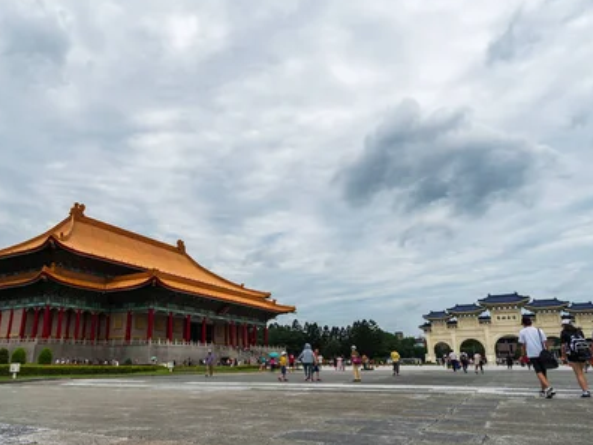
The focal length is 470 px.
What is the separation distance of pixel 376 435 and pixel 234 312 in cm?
4513

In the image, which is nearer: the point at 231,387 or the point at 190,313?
the point at 231,387

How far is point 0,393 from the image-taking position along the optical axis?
12.5 metres

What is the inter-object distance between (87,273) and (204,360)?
1263 centimetres

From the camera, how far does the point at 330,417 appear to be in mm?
6501

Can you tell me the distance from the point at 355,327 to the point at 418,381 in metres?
64.3

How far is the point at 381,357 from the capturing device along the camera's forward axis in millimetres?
75496

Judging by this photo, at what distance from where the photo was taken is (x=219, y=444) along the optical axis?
14.5ft

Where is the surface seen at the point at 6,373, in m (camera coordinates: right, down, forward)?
(-14.44, 7.56, 22.02)

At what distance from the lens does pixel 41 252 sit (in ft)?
120

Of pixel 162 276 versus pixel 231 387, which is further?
pixel 162 276

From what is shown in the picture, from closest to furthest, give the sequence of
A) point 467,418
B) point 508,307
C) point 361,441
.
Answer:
point 361,441 < point 467,418 < point 508,307

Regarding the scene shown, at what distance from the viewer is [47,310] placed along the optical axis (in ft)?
112

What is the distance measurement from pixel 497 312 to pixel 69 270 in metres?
53.2

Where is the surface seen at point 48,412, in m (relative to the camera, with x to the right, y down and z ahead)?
(-3.97, 3.06, 7.13)

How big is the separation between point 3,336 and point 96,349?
7.38m

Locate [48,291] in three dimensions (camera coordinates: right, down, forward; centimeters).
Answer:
(-1926, 540, 3476)

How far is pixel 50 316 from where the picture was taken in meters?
34.6

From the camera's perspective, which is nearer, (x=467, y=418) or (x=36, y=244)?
(x=467, y=418)

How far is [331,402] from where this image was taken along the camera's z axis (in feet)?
28.7

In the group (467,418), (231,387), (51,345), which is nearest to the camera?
(467,418)

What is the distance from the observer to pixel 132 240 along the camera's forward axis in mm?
49225

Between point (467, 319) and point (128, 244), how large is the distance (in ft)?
149
